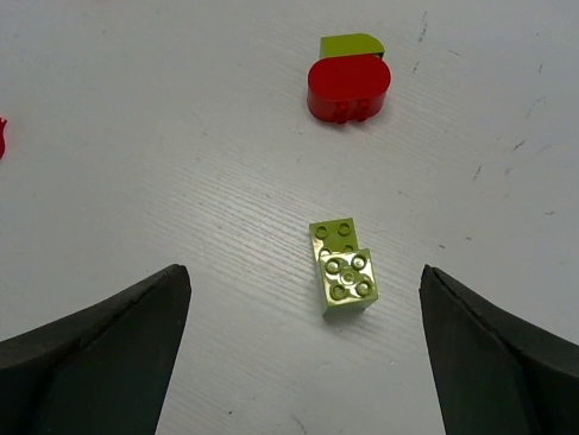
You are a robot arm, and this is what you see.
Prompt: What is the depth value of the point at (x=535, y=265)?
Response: around 13.2 inches

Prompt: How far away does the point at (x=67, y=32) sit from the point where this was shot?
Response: around 15.8 inches

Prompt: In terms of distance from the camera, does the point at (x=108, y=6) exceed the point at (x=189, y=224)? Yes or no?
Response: yes

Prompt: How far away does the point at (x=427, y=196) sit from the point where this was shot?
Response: around 13.9 inches

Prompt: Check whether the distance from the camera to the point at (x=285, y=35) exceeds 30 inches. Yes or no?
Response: no

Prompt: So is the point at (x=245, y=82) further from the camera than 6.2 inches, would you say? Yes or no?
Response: yes

